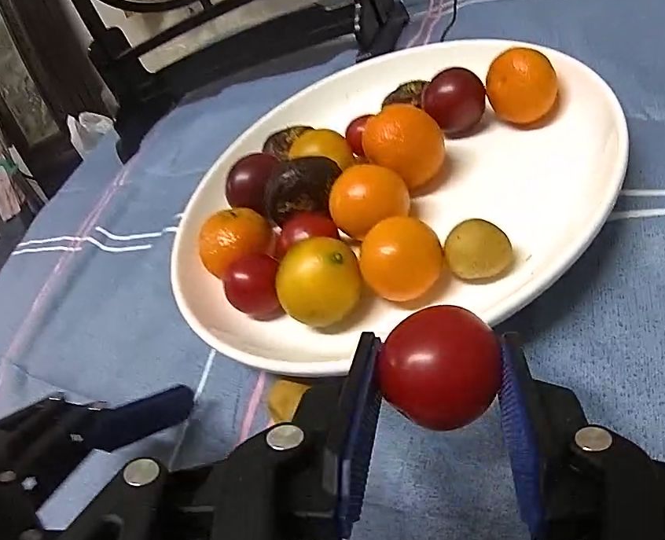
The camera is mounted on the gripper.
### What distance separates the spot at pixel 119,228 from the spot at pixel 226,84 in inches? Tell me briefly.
Roughly 9.3 inches in a straight line.

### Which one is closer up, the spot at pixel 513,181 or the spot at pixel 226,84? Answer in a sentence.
The nearer one is the spot at pixel 513,181.

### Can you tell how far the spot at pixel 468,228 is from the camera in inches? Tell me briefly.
7.5 inches from the camera.

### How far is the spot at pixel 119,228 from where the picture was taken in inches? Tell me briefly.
16.5 inches or so.

